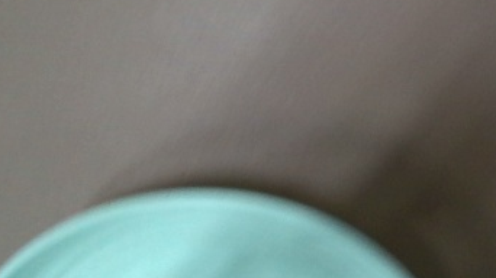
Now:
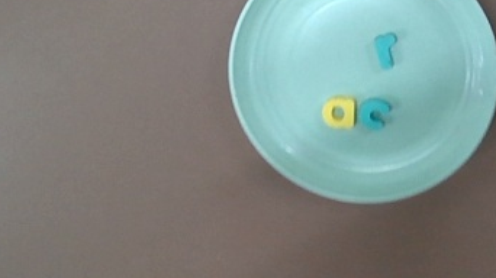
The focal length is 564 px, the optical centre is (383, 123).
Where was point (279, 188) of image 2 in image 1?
out of view
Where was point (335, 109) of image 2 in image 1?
out of view
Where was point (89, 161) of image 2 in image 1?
out of view
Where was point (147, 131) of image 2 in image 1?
out of view
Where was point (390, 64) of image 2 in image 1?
out of view
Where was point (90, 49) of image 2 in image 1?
out of view
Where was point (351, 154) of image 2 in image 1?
out of view
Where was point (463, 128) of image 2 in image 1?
out of view
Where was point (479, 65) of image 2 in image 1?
out of view
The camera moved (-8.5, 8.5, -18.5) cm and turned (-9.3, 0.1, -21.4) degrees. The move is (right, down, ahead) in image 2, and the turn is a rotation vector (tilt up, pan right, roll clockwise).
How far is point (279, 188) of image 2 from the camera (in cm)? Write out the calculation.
Same point in image 1: out of view, so can't triangulate
Depth by eye ≈ 46.9 cm
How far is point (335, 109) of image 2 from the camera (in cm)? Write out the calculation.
Same point in image 1: out of view, so can't triangulate
Depth by eye ≈ 43.9 cm
